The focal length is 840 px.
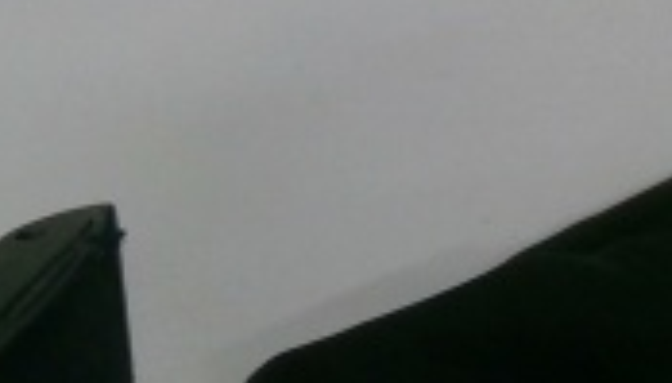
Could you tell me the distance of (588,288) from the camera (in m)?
0.14

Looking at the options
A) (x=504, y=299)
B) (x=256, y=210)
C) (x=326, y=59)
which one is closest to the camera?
(x=504, y=299)

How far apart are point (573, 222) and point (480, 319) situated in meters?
0.04

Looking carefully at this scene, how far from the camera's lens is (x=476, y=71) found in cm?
18.3

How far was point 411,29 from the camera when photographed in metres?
0.19

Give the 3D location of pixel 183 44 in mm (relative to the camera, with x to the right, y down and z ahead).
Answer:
(-32, -32, 182)

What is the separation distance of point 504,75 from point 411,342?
0.08 m

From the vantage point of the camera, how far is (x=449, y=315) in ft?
0.45

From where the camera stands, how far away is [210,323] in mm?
144

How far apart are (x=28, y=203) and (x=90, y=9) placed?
0.172 feet

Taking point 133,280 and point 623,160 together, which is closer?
point 133,280

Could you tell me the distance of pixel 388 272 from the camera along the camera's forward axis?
152 mm

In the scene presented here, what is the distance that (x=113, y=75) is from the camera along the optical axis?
17.6 cm

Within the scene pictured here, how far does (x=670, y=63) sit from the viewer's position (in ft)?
0.62

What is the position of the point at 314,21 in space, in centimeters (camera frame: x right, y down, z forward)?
(-0.5, -3.8, 18.9)

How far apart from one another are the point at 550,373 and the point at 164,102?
0.09 meters

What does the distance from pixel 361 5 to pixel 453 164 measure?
49 millimetres

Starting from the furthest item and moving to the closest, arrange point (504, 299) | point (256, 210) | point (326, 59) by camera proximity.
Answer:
point (326, 59)
point (256, 210)
point (504, 299)

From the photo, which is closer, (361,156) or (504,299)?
(504,299)

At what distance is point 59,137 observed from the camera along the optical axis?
0.17 meters

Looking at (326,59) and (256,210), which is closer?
(256,210)

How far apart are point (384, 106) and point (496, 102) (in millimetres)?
24

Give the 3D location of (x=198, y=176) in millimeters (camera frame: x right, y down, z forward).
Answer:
(-26, -3, 162)
